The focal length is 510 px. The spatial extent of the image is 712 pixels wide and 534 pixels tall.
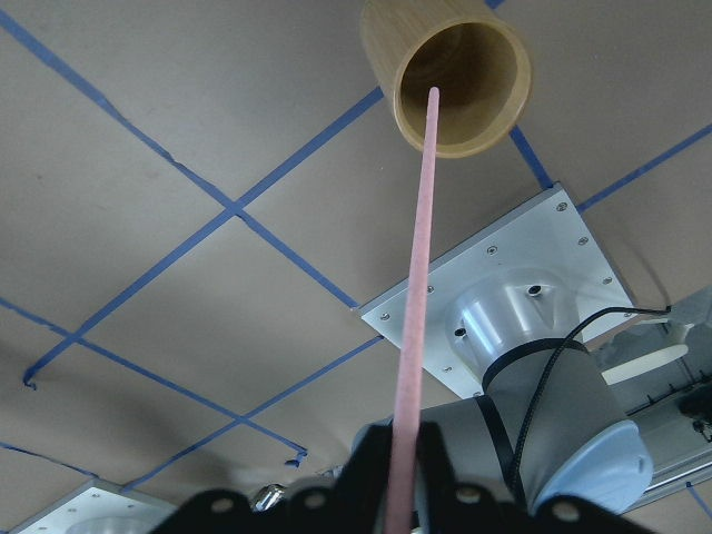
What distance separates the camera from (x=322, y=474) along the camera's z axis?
2.744 feet

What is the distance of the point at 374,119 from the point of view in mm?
434

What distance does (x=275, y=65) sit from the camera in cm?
39.2

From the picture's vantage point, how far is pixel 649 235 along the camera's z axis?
1.898 ft

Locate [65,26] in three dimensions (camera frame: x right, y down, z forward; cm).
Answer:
(-20.5, -16.4, 35.1)

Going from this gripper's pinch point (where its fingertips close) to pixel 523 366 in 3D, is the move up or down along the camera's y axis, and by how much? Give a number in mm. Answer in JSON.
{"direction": "down", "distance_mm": 42}

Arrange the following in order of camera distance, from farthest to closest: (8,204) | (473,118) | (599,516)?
(8,204)
(473,118)
(599,516)

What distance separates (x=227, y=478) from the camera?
2.633ft

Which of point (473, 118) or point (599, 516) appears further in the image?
point (473, 118)

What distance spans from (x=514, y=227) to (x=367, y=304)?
7.11 inches

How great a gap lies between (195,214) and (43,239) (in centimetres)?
13.8

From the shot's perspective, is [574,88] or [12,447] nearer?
[574,88]

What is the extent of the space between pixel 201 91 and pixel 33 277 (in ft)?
0.844

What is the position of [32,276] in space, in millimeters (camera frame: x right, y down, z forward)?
(-314, 12, 489)

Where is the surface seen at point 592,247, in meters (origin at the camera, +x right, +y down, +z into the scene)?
(0.252, -0.018, 0.563)

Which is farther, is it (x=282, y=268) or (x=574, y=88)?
(x=282, y=268)

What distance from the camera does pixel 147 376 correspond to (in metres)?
0.612

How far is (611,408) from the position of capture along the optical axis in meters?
0.472

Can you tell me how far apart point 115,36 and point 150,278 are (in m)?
0.235

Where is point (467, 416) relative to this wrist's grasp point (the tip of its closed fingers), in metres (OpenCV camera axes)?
(0.091, 0.087, 0.336)

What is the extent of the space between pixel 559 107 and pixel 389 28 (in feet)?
0.675

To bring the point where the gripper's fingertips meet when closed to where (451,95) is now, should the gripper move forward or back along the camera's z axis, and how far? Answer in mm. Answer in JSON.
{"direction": "forward", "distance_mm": 198}

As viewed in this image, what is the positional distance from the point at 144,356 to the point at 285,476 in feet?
1.172

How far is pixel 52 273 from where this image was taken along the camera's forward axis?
1.608 feet

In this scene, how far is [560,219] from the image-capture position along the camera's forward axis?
1.737ft

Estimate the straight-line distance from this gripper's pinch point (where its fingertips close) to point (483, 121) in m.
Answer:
0.233

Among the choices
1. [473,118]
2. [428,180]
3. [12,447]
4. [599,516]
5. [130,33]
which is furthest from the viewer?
[12,447]
